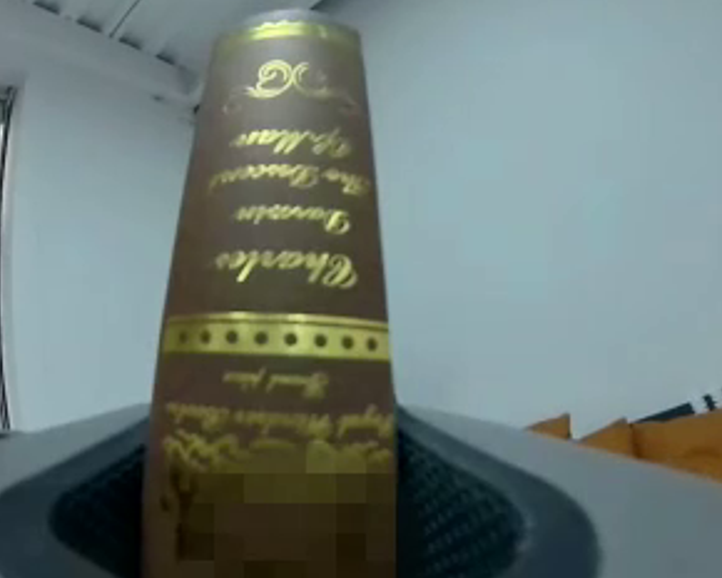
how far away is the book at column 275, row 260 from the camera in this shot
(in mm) 87 mm
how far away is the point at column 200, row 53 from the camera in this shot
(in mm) 1720 mm
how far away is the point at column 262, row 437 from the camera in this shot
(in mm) 78 mm
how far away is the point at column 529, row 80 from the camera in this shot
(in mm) 1223 mm
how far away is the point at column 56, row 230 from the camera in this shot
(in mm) 1107 mm
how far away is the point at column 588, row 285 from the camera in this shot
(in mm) 1185 mm
